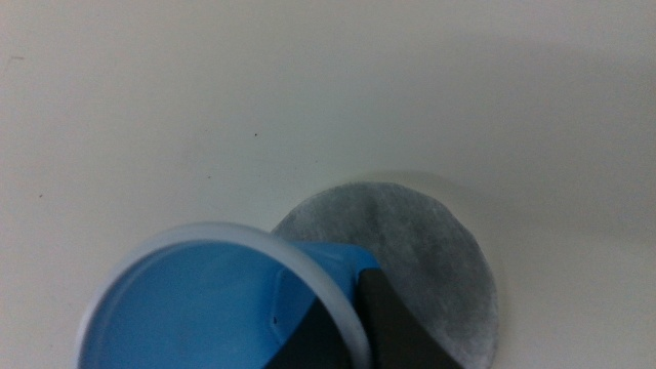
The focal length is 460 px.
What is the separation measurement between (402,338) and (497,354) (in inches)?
3.73

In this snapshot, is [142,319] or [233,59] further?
[233,59]

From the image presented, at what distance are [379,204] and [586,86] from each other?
0.090 meters

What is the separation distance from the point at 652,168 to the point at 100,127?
0.228 metres

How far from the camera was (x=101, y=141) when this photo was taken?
0.216 meters

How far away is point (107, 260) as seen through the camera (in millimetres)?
201

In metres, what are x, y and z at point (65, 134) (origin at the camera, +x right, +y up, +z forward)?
(-0.122, 0.025, 0.221)

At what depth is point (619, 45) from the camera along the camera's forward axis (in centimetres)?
17.6

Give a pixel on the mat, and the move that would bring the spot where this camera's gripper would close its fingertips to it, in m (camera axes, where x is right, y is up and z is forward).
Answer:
[431,255], offset (0.033, 0.007, 0.050)

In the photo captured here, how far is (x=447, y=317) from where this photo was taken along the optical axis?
0.164 m

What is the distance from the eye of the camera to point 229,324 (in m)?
0.162

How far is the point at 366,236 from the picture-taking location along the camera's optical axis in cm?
17.6

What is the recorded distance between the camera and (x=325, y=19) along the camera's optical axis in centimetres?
20.7

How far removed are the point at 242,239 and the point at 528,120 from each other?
119 mm

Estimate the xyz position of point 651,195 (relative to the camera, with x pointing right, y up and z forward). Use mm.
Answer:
(115, -3, 162)

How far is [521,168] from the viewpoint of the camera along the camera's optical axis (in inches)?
6.83

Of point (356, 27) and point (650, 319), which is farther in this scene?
point (356, 27)

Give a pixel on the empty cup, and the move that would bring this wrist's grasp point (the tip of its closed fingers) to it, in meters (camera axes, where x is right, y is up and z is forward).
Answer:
(205, 306), offset (-0.047, -0.009, 0.040)
